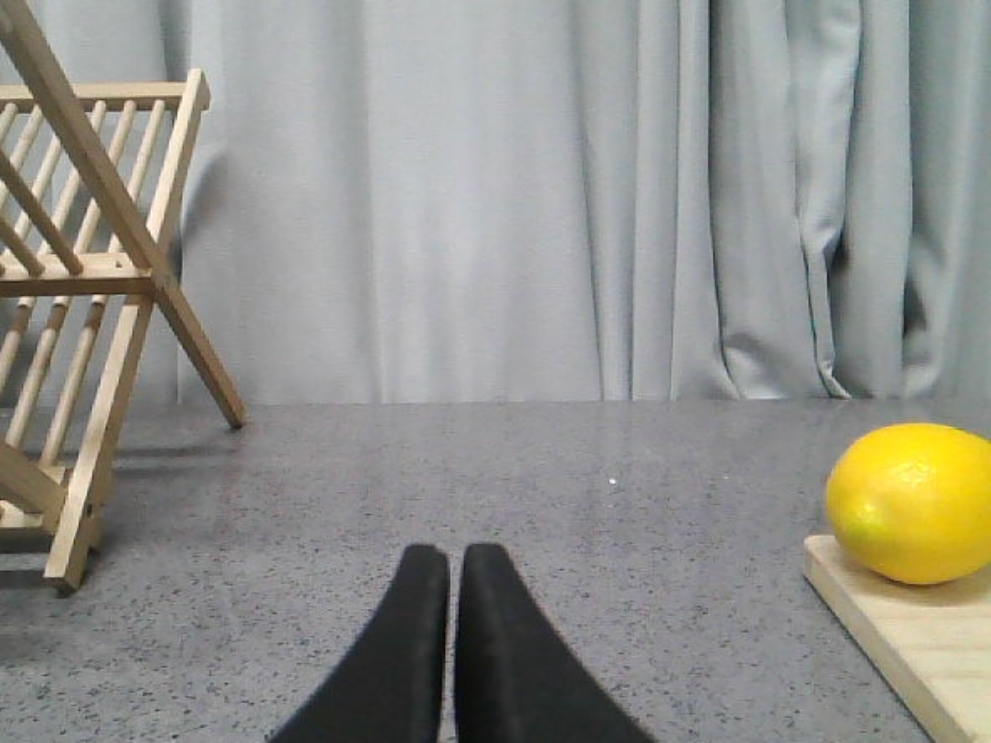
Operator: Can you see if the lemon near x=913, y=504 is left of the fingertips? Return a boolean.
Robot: False
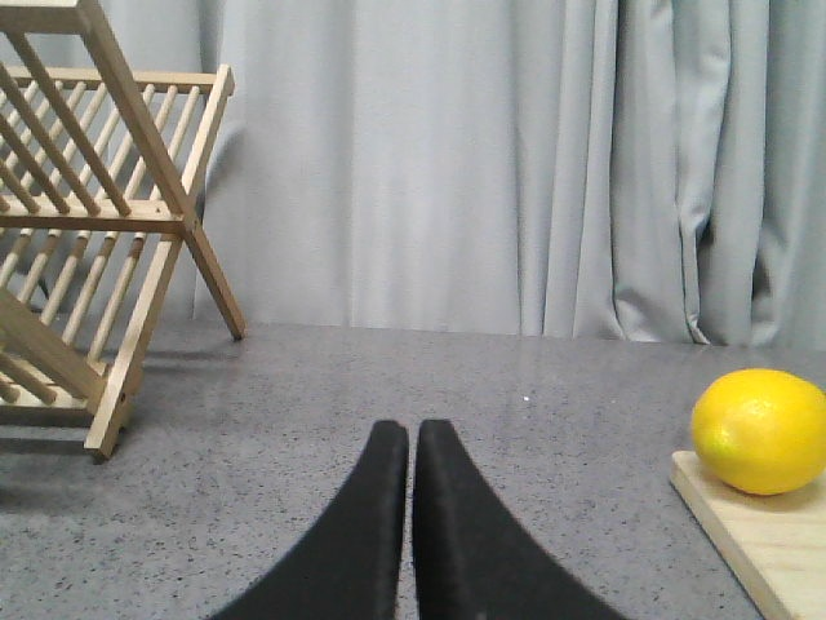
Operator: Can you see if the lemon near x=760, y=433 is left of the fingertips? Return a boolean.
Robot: False
